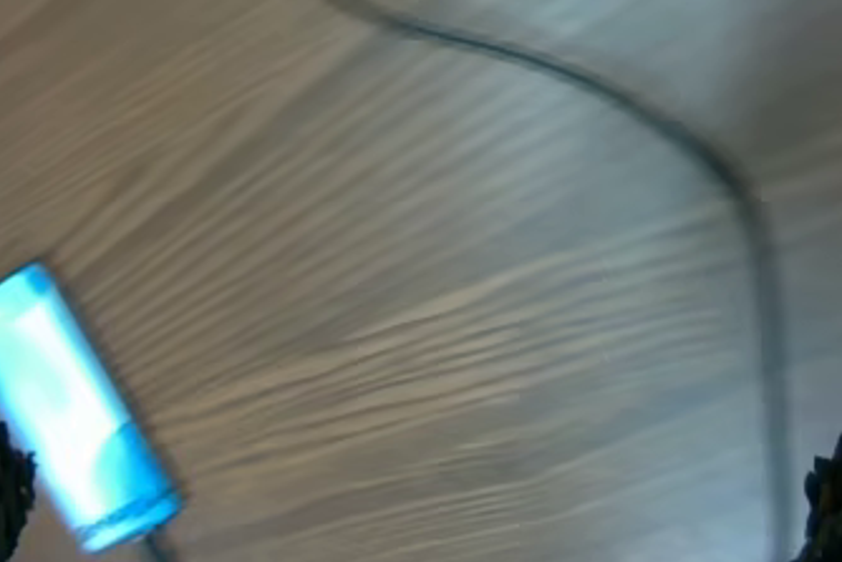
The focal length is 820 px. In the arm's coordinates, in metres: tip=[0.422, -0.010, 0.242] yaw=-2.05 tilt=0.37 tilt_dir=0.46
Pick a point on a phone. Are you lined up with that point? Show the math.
Phone: at (16, 331)
Spot straight below the gripper: (623, 133)
Gap right in the picture ≈ -0.318 m
Gap up in the picture ≈ -0.128 m
Picture right, in the arm's axes = (cos(yaw), sin(yaw)) = (cos(-2.05), sin(-2.05)) = (-0.461, -0.887)
Picture up, in the arm's axes = (-sin(yaw), cos(yaw)) = (0.887, -0.461)
Move = gap right × picture right + gap up × picture up = -0.318 × (-0.461, -0.887) + (-0.128) × (0.887, -0.461) = (0.033, 0.341) m
Goal = tip + move = (0.422, -0.010) + (0.033, 0.341) = (0.455, 0.331) m
Distance to move = √(0.033² + 0.341²) = 0.343 m
Lined up (within 0.02 m)? 0.343 ≥ 0.02, so no
